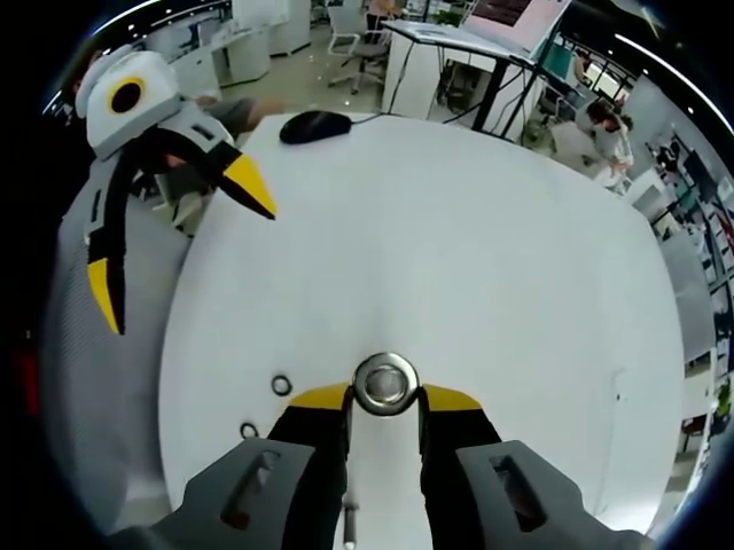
In the actual world, the large washer at (385, 383) is how far from the black mouse at (315, 127)?
Answer:
It's about 331mm.
In the actual world, the spot at pixel (264, 218) is how far from the spot at pixel (221, 295)?
Answer:
It's about 96mm.
In the actual world, the spot at pixel (218, 403) is how far from the spot at pixel (365, 236)?
Answer:
It's about 218mm.
In the actual world, the spot at pixel (357, 455) is how far from the spot at pixel (345, 99)?
Answer:
It's about 2369mm.
Is it the large washer at (385, 383) or the black mouse at (315, 127) that's closer to the camera?
Answer:
The large washer is nearer.
The spot at pixel (218, 403) — depth?
Answer:
It's about 164mm away.
Say which is more distant from the camera: the spot at pixel (357, 455) or the spot at pixel (345, 99).
Answer:
The spot at pixel (345, 99) is deeper.
